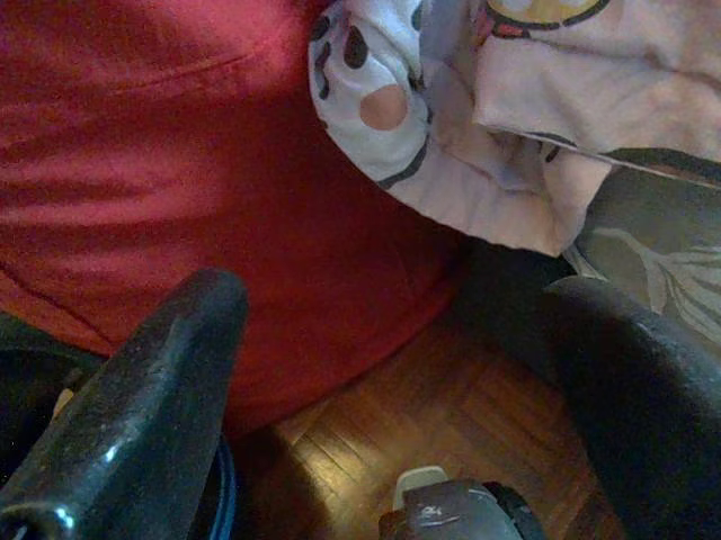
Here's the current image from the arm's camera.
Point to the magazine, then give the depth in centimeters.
not found

